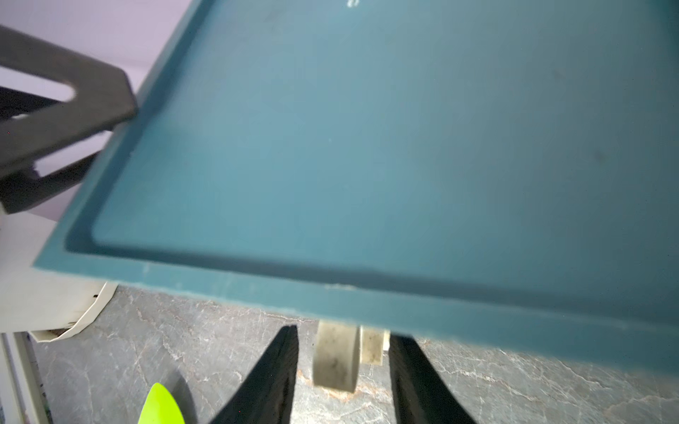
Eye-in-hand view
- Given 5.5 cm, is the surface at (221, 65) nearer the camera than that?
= Nope
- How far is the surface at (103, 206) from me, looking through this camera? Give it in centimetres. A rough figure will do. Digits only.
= 8
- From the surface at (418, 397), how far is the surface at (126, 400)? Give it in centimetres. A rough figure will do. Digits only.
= 39
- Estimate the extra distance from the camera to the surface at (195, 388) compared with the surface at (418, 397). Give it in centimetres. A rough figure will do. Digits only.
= 21
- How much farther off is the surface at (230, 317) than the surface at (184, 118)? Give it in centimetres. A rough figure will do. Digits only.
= 20
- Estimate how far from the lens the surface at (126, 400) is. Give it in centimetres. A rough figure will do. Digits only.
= 29
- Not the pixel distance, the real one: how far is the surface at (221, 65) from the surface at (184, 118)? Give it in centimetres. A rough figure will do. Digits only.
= 2
